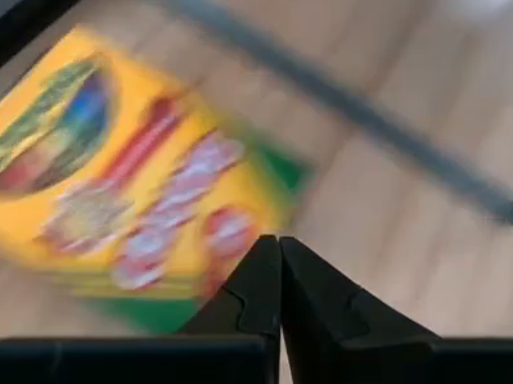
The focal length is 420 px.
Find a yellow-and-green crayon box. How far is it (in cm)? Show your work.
Pixel: (125, 190)
Opposite edges: (49, 277), (180, 85)
Apparent span = √((180 - 49)² + (277 - 85)²) = 232 px
Real span ≈ 7.3 cm
Distance = focal length · real span / apparent span = 420 · 7.3 / 232 = 13.2 cm
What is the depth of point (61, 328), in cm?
13.4
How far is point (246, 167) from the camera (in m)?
0.14
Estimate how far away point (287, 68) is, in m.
0.19
